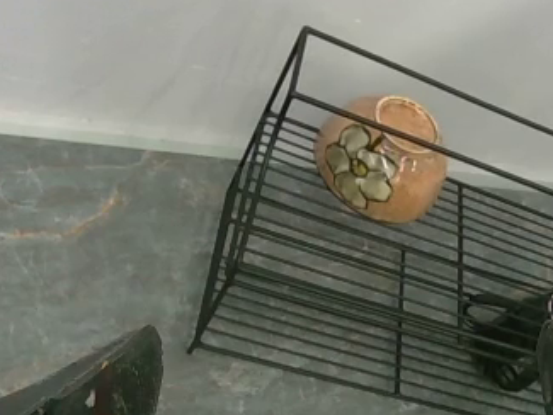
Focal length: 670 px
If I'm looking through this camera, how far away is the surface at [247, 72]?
The range from the camera to the surface at [247, 72] is 715 millimeters.

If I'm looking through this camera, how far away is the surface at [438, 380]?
The range from the camera to the surface at [438, 380] is 700 millimeters.

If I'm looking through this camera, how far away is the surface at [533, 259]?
The range from the camera to the surface at [533, 259] is 855 millimeters.

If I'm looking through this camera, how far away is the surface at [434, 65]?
The range from the camera to the surface at [434, 65] is 740 millimeters.

